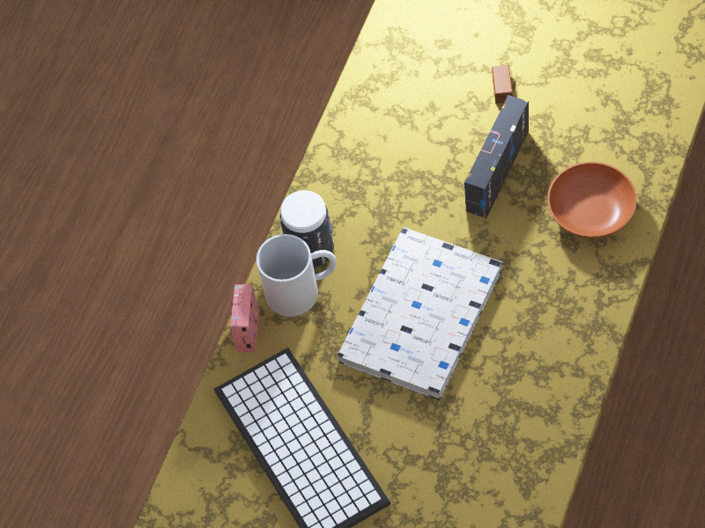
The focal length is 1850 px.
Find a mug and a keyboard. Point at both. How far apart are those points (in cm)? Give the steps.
Mug: at (290, 274), depth ~ 288.8 cm
Keyboard: at (300, 444), depth ~ 272.8 cm
Offset across the image ~ 25.2 cm
Depth offset = 288.8 - 272.8 = 16.0 cm
Distance = sqrt(offset across the image**2 + depth offset**2) = sqrt(25.2**2 + 16.0**2) = 29.9 cm
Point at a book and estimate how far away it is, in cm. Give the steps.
Location: (420, 313)
Edge pixels: (371, 288), (469, 335)
Span in the image = sqrt((469 - 371)**2 + (335 - 288)**2) = 109 px
Actual span ~ 17.2 cm
Distance from the camera = focal length * actual span / span in the image = 1850 * 17.2 / 109 = 291.9 cm
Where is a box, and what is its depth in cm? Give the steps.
Location: (244, 318)
Edge pixels: (241, 351), (247, 285)
Span in the image = sqrt((247 - 241)**2 + (351 - 285)**2) = 66 px
Actual span ~ 10.6 cm
Distance from the camera = focal length * actual span / span in the image = 1850 * 10.6 / 66 = 297.1 cm
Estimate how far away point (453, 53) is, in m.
3.08
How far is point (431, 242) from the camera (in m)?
2.87
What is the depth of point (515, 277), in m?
2.86
